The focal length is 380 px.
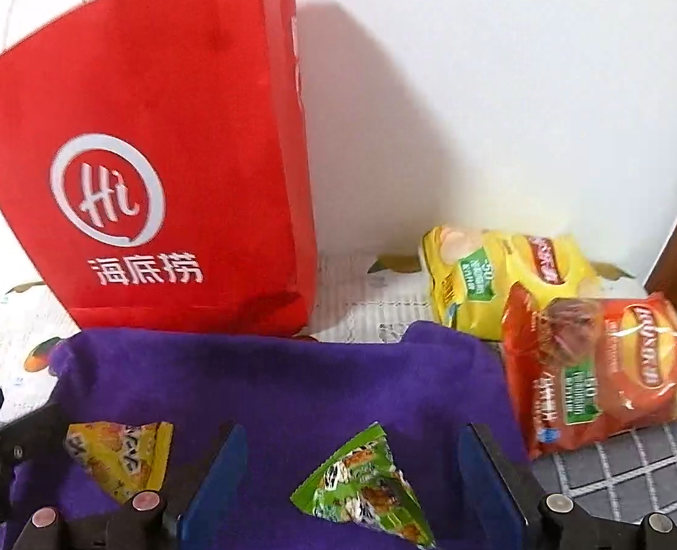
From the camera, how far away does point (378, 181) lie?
335mm

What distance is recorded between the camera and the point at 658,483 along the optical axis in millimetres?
174

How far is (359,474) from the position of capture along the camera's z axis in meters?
0.171

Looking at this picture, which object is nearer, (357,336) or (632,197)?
(357,336)

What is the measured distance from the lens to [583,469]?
0.196 m

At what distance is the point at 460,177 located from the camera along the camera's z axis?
331 millimetres

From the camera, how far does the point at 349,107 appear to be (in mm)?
290

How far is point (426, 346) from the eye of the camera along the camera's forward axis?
24.6 centimetres

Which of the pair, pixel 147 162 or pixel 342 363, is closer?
pixel 147 162

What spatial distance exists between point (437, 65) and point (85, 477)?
0.415 meters

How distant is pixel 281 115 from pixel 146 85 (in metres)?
0.074

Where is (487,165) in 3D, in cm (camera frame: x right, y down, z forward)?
(13.7, -10.5, 32.2)

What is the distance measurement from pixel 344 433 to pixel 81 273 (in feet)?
0.760

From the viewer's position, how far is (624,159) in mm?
302

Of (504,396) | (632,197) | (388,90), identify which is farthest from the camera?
(632,197)

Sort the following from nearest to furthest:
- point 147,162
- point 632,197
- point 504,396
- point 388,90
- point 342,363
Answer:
point 147,162 → point 504,396 → point 342,363 → point 388,90 → point 632,197

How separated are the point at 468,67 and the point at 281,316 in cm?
25.2

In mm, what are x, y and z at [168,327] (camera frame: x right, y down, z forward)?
(-137, 38, 278)

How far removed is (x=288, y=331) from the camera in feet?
0.944

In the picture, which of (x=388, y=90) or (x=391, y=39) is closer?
(x=391, y=39)

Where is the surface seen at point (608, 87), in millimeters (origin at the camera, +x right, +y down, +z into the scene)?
(246, -189, 254)

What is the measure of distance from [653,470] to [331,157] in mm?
375

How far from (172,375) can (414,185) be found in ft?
0.864
